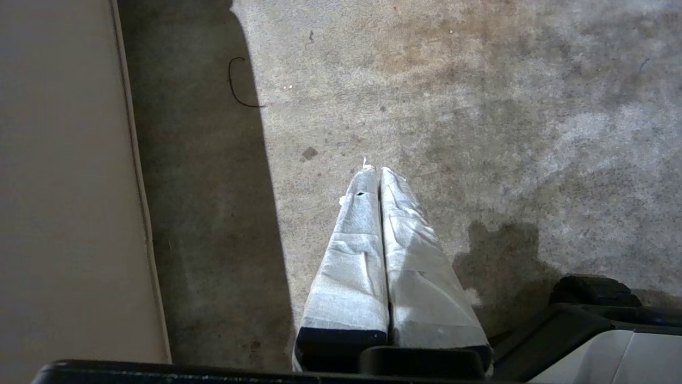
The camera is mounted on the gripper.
Q: Please report the distance between the lens and the surface at column 178, row 25. Measure in mm. Answer in a sentence.
A: It's about 588 mm away.
Q: Compare the depth of the surface at column 59, row 23 and the surface at column 34, row 215; which is closer to the camera? Tell me briefly.
A: Going with the surface at column 34, row 215.
Q: What's the depth of the surface at column 185, row 150 in this frame? Measure in mm. Answer in a sentence.
A: It's roughly 582 mm from the lens.
